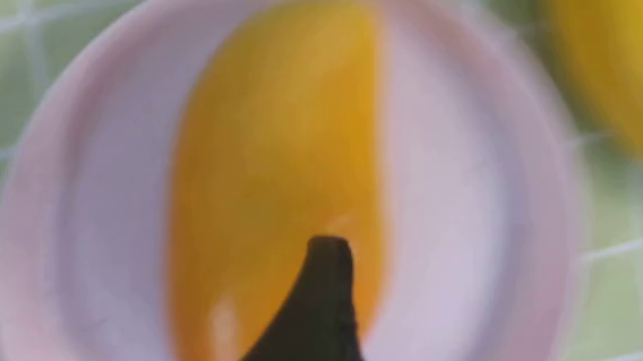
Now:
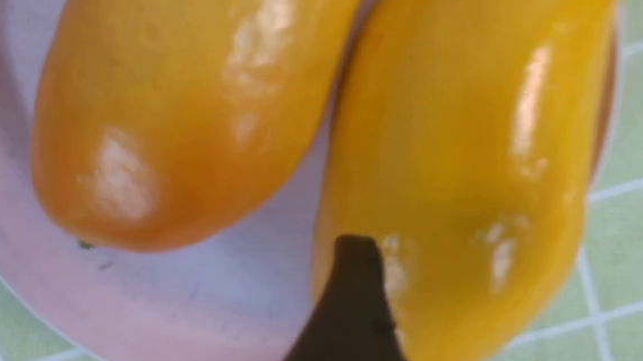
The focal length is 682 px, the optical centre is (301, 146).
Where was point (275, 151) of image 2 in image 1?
hidden
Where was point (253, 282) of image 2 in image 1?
out of view
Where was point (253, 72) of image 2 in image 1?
hidden
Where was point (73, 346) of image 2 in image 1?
out of view
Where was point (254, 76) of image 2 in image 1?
hidden
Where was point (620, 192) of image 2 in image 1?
out of view
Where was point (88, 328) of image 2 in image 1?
out of view
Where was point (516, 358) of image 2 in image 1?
out of view
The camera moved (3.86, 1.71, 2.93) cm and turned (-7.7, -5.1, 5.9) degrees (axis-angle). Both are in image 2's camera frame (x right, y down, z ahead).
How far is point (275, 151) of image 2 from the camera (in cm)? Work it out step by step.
Match in image 1: hidden, so can't triangulate
Depth ≈ 16.0 cm
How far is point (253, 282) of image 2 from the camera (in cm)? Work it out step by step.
Match in image 1: out of view, so can't triangulate
Depth ≈ 21.9 cm
